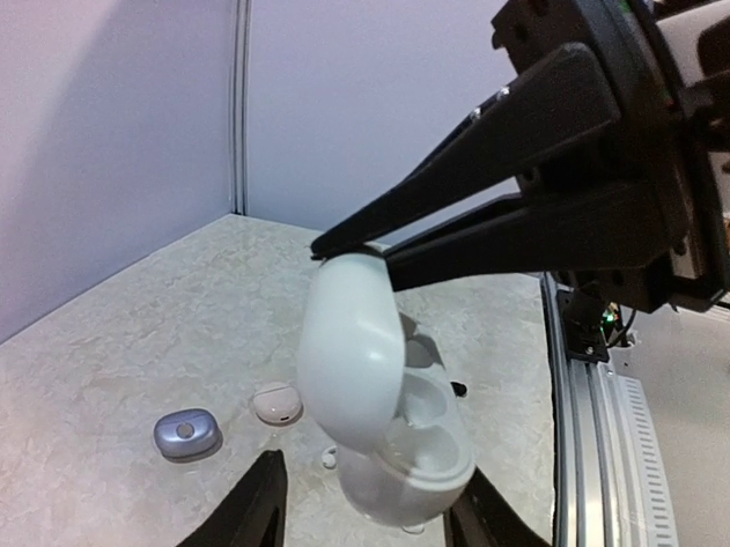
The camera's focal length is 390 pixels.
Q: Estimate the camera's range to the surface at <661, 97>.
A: 65 millimetres
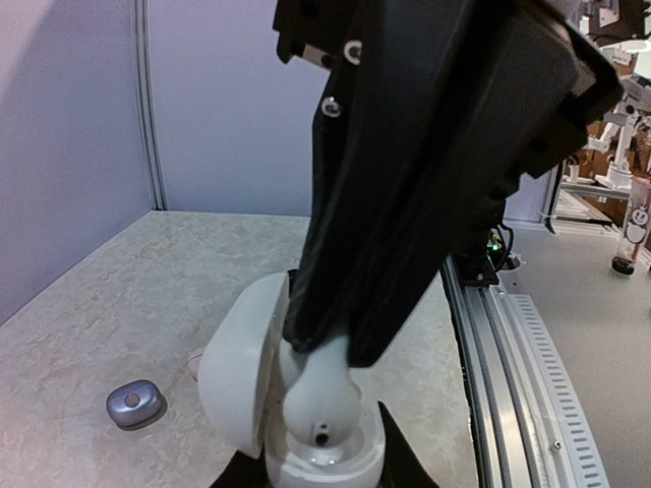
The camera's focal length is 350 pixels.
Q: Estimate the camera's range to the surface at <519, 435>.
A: 269 millimetres
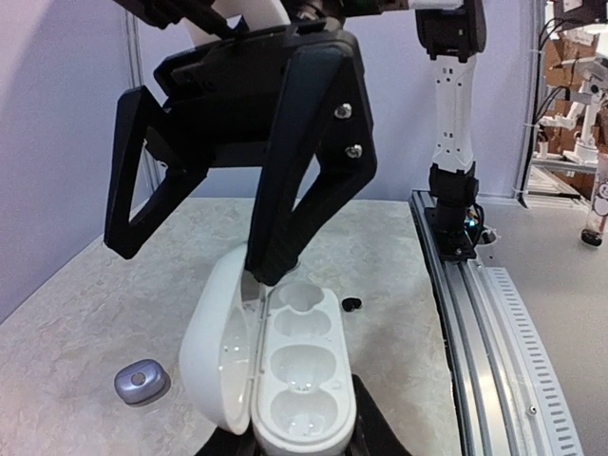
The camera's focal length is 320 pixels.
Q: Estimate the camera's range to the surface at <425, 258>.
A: 532 millimetres
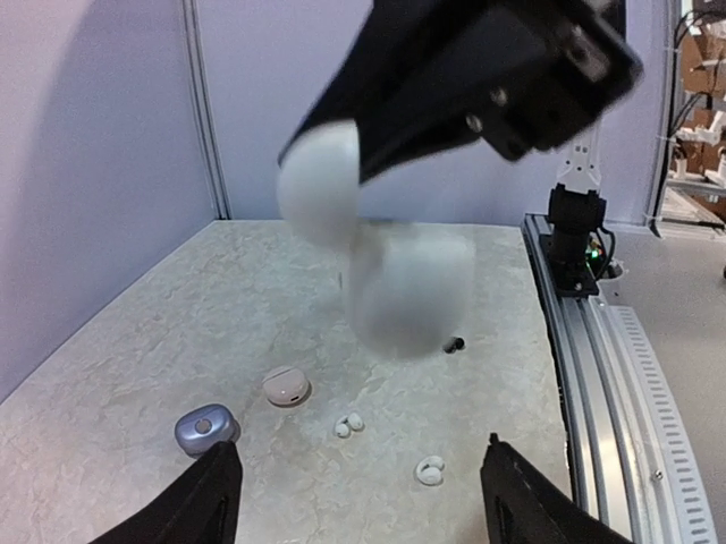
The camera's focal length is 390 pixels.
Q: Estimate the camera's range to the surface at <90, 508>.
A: 258 millimetres
